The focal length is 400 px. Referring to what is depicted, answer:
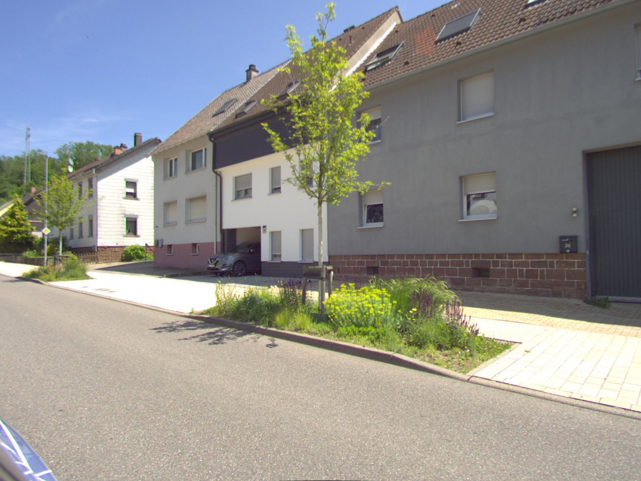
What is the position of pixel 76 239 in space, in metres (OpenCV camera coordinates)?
(-21.27, -0.14, 35.29)

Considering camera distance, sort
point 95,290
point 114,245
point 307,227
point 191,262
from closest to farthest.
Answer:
point 95,290 → point 307,227 → point 191,262 → point 114,245

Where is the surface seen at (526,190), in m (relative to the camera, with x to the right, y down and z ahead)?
(5.39, -1.27, 10.37)

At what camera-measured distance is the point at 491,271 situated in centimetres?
1133

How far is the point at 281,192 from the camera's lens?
17.1 m

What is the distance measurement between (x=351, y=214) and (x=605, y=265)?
766 centimetres

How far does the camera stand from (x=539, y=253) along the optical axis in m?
10.2

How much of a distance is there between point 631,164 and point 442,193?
4.56m

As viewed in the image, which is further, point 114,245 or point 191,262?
point 114,245

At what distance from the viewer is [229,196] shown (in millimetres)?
19705

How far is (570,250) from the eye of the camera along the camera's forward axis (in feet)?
31.4

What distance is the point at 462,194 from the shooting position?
11.7 m

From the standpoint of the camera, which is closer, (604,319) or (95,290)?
(604,319)

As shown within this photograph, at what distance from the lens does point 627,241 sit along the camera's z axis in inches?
368

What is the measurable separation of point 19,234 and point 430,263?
47939 millimetres

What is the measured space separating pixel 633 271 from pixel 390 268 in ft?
21.2

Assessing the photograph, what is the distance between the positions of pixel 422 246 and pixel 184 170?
15557mm

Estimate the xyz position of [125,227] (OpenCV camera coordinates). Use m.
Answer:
(-16.14, -1.09, 33.53)

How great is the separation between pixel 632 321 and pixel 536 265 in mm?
3194

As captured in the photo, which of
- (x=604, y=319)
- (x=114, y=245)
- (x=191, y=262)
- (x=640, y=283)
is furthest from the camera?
(x=114, y=245)

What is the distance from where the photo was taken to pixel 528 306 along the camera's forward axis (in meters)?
8.75

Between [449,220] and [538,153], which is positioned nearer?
[538,153]

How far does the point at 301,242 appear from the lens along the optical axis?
16302mm
